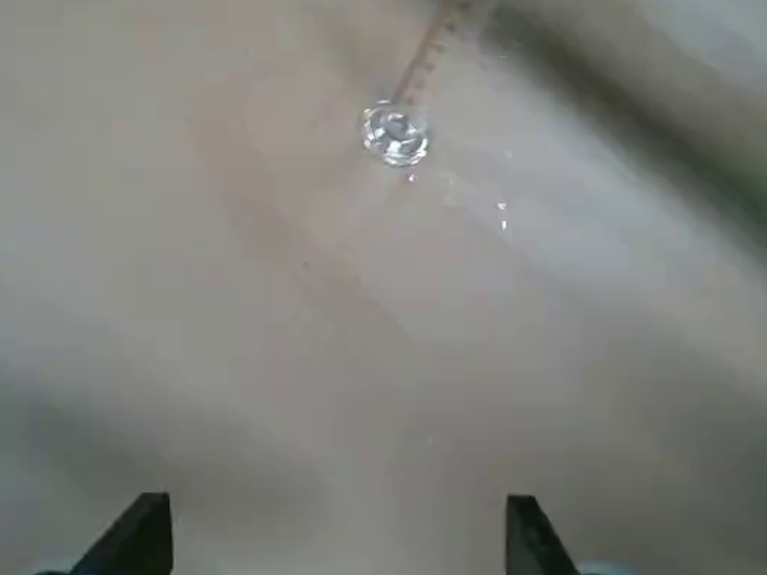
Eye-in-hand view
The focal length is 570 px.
Does the standing graduated cylinder at x=396, y=133 appear on the left or right relative to the tool tip? Answer: right
What's the approach-axis offset to the standing graduated cylinder at x=396, y=133 from the fingertips? Answer: 33.0 cm
In the end effector frame, what up/down move lines me up with the standing graduated cylinder at x=396, y=133? Answer: 16.0 cm up
